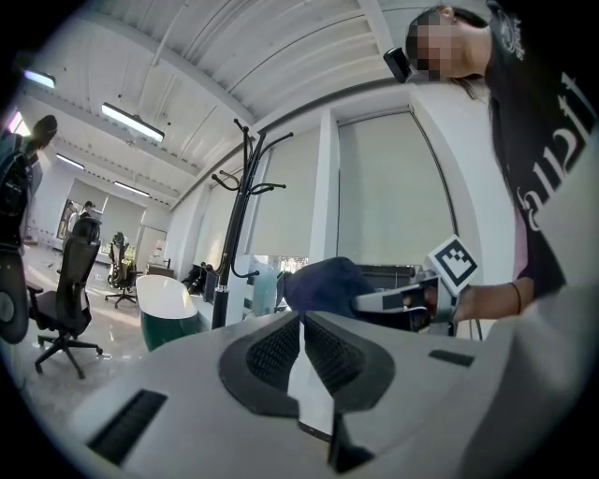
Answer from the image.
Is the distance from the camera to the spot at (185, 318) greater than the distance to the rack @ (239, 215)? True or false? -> True
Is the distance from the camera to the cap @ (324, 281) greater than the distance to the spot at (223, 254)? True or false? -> False
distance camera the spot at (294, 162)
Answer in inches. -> Approximately 52.6 in
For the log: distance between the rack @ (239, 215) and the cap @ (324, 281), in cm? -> Approximately 43.8 cm
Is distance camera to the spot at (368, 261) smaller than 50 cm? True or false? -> False
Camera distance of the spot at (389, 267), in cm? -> Approximately 79.1 cm
